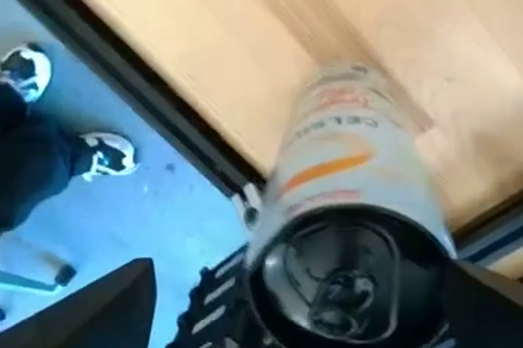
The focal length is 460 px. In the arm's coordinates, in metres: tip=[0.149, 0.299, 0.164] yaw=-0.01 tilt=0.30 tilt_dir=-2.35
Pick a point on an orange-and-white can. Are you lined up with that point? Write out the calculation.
Orange-and-white can: at (350, 203)
Going straight down, the gripper lands at: (312, 275)
Error right in the image ≈ 0.007 m
Error up in the image ≈ 0.019 m
Image right, in the arm's axes = (cos(yaw), sin(yaw)) = (cos(-0.01), sin(-0.01)) = (1.000, -0.010)
Image up, in the arm's axes = (-sin(yaw), cos(yaw)) = (0.010, 1.000)
Move = error right × image right + error up × image up = 0.007 × (1.000, -0.010) + 0.019 × (0.010, 1.000) = (0.007, 0.019) m
New position = tip + move = (0.149, 0.299) + (0.007, 0.019) = (0.156, 0.318) m
Distance to move = √(0.007² + 0.019²) = 0.02025 m
Lined up (within 0.02 m)? 0.02025 ≥ 0.02, so no
